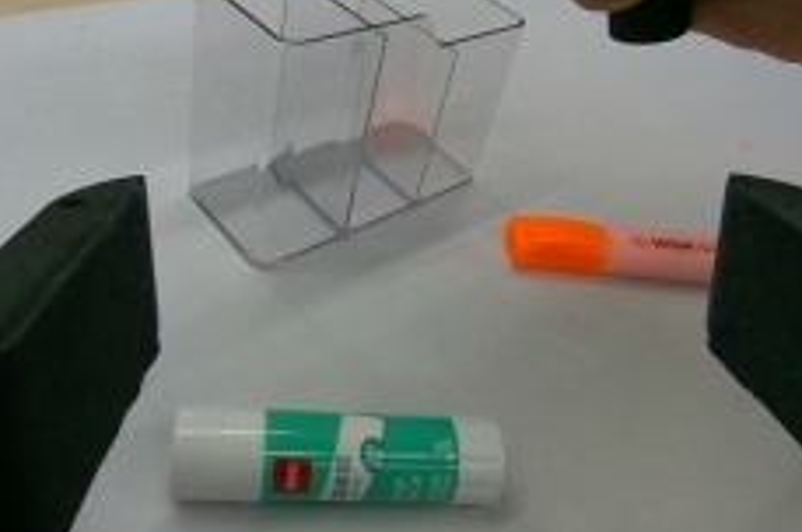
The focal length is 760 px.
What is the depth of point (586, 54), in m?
0.516
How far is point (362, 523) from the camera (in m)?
0.225
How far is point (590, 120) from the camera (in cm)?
44.3
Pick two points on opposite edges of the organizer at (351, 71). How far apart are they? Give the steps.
Actual span ≈ 13.1 cm
Edges: (195, 122), (503, 78)
Span in the image = √((503 − 195)² + (122 − 78)²) = 311 px
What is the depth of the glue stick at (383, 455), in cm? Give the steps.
Actual span ≈ 9.4 cm
Edges: (173, 455), (502, 455)
Span in the image = 502 − 173 = 329 px
Distance from the camera = focal length × actual span ÷ span in the image = 760 × 9.4 ÷ 329 = 21.7 cm
